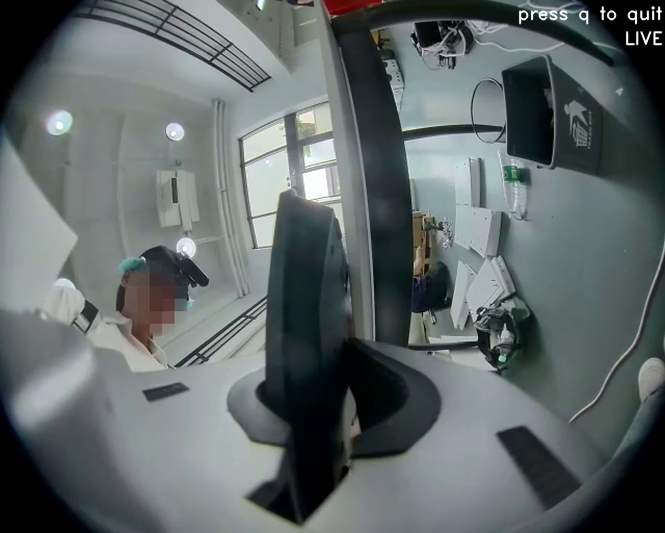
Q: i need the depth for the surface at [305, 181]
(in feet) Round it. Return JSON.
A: {"answer_ft": 12}
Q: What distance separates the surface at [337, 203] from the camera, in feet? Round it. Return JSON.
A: {"answer_ft": 11}
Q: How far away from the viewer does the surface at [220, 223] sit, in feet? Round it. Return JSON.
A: {"answer_ft": 12}
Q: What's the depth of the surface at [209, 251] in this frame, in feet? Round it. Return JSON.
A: {"answer_ft": 13}
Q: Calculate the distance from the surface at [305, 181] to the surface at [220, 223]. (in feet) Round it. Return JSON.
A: {"answer_ft": 9}
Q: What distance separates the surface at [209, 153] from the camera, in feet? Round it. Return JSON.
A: {"answer_ft": 11}
